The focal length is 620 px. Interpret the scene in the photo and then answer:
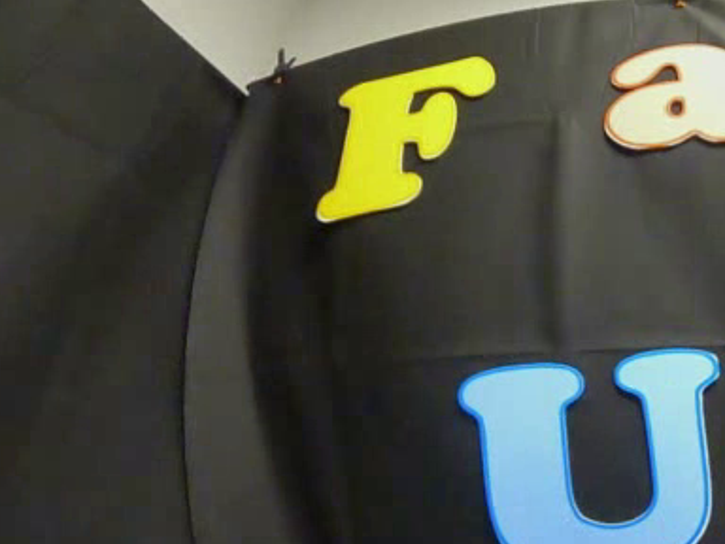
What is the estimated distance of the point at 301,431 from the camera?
0.86m

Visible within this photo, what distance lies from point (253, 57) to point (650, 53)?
2.977ft

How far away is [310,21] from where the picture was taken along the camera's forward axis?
1.38 meters

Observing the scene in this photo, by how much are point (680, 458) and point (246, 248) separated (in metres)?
0.75

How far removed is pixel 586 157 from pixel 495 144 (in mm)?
140

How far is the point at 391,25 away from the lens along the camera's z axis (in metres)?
1.20

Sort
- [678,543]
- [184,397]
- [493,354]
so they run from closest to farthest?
[678,543] → [493,354] → [184,397]

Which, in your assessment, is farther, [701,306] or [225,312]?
[225,312]

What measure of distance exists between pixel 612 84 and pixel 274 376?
69.2 centimetres

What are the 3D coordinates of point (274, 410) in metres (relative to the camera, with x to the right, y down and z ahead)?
(-0.140, 0.216, 0.889)

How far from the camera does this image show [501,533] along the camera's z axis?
2.124 ft

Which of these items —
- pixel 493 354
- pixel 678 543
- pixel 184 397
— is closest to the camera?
pixel 678 543

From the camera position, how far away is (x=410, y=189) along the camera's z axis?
0.91 meters

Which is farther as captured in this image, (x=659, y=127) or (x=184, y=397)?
(x=184, y=397)

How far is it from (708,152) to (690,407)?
402mm

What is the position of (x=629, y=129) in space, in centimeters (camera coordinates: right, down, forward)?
(34.9, -24.1, 78.4)

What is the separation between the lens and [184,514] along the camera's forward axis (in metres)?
0.82

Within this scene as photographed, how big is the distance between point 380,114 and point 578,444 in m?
0.69

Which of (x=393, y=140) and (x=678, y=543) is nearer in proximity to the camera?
(x=678, y=543)

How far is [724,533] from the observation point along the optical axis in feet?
1.68

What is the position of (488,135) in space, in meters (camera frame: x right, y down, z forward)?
(0.168, -0.232, 0.885)

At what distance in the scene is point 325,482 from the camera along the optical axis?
0.81 m

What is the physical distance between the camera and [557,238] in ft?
2.50
